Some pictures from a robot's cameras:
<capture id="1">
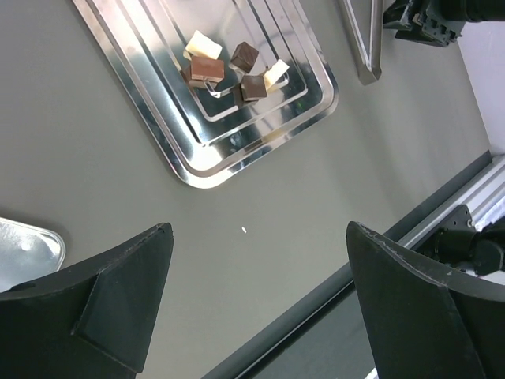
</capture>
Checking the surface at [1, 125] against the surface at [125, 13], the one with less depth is the surface at [1, 125].
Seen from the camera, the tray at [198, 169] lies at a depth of thirty-four centimetres.
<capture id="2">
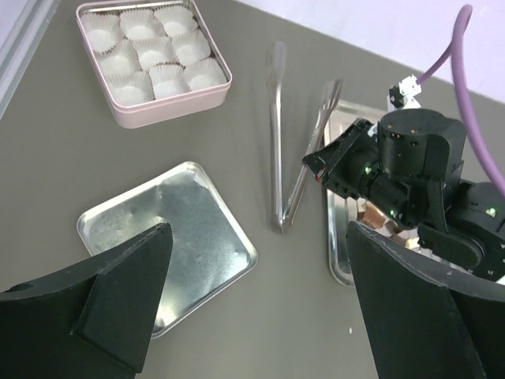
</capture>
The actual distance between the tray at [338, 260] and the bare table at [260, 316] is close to fifteen centimetres.
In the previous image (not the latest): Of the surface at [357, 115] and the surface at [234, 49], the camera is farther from the surface at [357, 115].
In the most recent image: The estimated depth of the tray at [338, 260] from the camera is forty-nine centimetres.
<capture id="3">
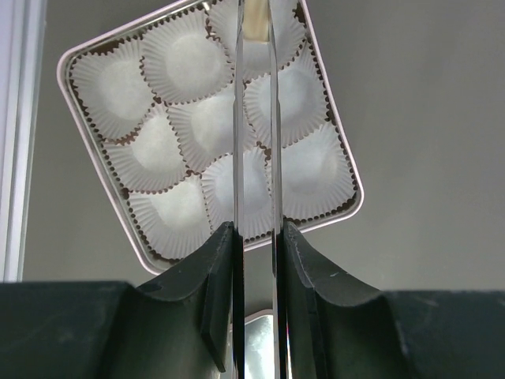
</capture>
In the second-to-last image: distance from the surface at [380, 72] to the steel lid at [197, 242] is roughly fifty-four centimetres
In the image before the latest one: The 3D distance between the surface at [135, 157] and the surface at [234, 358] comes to thirty-one centimetres.
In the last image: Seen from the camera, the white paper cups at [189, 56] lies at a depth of twenty-three centimetres.
